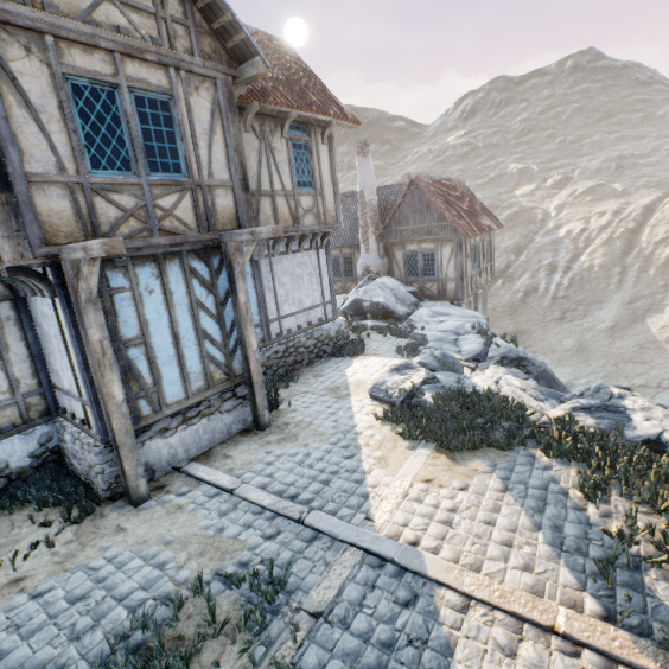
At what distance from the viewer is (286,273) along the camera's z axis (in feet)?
36.2

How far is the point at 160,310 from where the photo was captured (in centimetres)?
676

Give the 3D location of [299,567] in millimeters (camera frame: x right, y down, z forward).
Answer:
(-420, 2827, 4752)

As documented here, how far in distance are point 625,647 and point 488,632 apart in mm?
1156

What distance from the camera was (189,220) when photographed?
6790 mm

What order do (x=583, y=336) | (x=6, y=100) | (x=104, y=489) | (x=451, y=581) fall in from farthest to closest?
1. (x=583, y=336)
2. (x=104, y=489)
3. (x=6, y=100)
4. (x=451, y=581)

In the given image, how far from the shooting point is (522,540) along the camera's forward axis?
15.4ft

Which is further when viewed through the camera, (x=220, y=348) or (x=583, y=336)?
(x=583, y=336)

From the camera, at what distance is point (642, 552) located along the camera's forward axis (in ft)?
14.3

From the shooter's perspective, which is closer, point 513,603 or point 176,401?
point 513,603

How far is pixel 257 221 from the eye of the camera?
9.33m

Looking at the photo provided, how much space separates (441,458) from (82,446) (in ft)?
19.8

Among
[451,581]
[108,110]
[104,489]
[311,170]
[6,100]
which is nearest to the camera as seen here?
[451,581]

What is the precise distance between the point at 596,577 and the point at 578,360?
1248 inches

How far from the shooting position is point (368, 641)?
12.6 feet

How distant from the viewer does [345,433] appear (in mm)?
7631

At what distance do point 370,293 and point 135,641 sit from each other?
522 inches

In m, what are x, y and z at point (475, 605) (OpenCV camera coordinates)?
(1.47, 2.81, 4.03)

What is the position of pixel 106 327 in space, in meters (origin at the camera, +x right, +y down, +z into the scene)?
(-3.33, -0.11, 5.63)

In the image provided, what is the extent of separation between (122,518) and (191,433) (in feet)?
5.73

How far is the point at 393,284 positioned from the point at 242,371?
10.7 m

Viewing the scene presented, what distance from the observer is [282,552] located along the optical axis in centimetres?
501

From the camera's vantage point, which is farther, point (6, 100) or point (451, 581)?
point (6, 100)
